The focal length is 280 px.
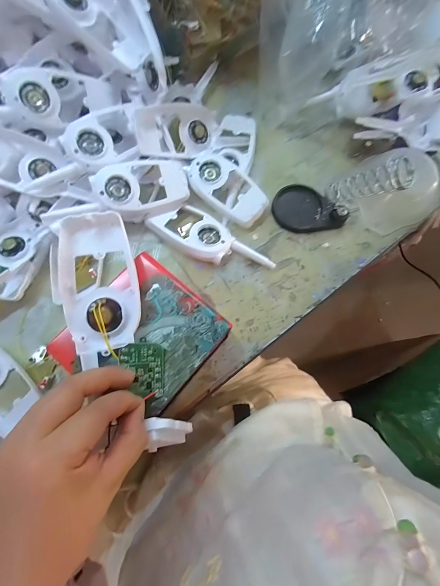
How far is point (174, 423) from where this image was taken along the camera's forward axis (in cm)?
21.6

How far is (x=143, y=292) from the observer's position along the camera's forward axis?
24.2 cm

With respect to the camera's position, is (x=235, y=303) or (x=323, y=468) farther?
(x=235, y=303)

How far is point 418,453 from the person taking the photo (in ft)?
1.759

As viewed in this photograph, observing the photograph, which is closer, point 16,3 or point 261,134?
point 16,3

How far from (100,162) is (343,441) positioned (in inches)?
16.50

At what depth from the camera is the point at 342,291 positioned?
1.100 meters

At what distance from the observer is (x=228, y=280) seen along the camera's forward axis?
0.343 m

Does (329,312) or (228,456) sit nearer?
(228,456)

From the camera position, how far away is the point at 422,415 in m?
0.548

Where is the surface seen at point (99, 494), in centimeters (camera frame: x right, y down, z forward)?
(-7.1, 11.8, 16.3)

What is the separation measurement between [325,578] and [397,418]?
510 mm

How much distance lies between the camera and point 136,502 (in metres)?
0.354

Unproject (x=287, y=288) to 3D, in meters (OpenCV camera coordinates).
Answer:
(0.083, -0.005, 0.340)

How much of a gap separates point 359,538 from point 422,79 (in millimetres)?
477

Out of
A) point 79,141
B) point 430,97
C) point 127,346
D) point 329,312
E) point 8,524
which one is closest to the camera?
point 8,524

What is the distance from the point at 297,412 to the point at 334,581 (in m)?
0.173

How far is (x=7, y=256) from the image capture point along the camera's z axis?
31.7 centimetres

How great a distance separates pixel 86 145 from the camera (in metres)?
0.315

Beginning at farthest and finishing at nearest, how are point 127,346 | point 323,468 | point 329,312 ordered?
point 329,312, point 323,468, point 127,346

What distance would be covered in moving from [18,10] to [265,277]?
37.5cm

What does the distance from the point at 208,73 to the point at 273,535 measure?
0.545 meters

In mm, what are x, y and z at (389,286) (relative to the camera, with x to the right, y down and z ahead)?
(608, -23, 990)
